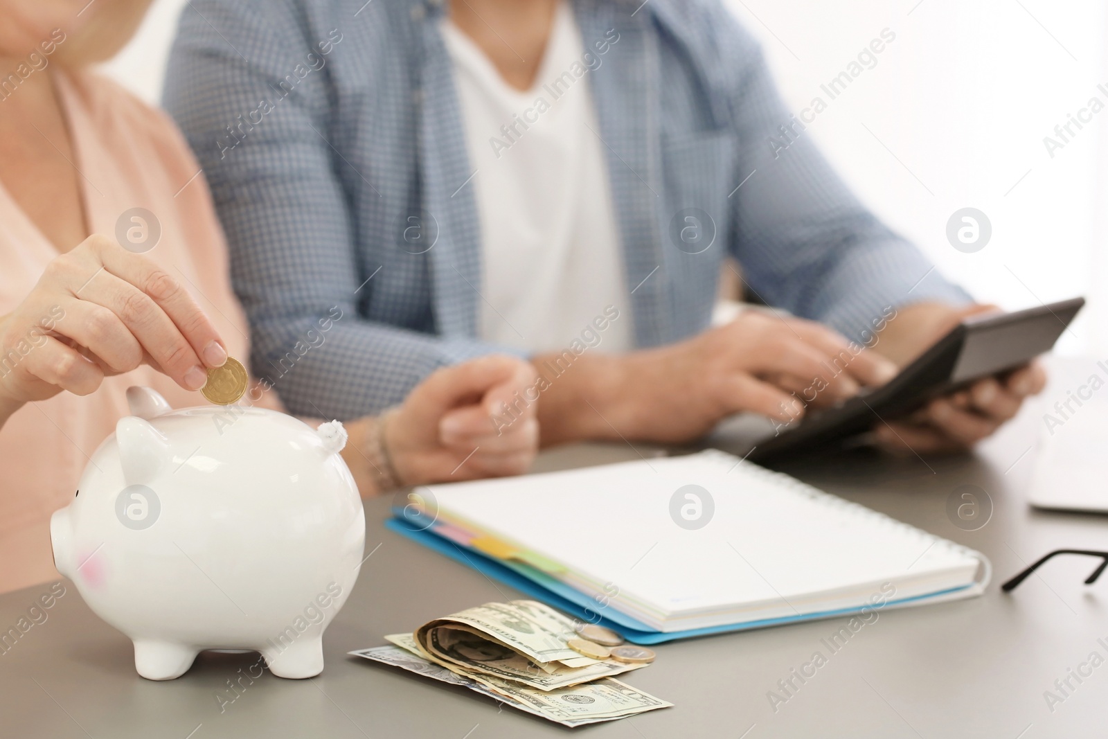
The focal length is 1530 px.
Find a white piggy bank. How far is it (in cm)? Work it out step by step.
Pixel: (214, 534)
Edges: (55, 514), (360, 552)
Apparent span = √((360 - 55)² + (552 - 514)²) = 307 px
Physical span ≈ 12.8 cm
Depth = focal length × physical span / apparent span = 1530 × 12.8 / 307 = 63.8 cm
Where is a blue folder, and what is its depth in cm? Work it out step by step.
Pixel: (579, 598)
Edges: (385, 523), (961, 589)
Apparent span = √((961 - 385)² + (589 - 523)²) = 580 px
Physical span ≈ 28.8 cm
Depth = focal length × physical span / apparent span = 1530 × 28.8 / 580 = 76.0 cm
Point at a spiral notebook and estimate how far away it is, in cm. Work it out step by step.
Pixel: (688, 548)
Edges: (396, 521), (989, 570)
Apparent span = √((989 - 396)² + (570 - 521)²) = 595 px
Physical span ≈ 31.0 cm
Depth = focal length × physical span / apparent span = 1530 × 31.0 / 595 = 79.7 cm
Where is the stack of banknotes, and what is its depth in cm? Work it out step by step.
Pixel: (525, 661)
Edges: (352, 652), (672, 705)
Apparent span = √((672 - 352)² + (705 - 652)²) = 324 px
Physical span ≈ 14.0 cm
Depth = focal length × physical span / apparent span = 1530 × 14.0 / 324 = 66.1 cm
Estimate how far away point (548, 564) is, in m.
0.755
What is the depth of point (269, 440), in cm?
64.3
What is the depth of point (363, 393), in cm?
115.4
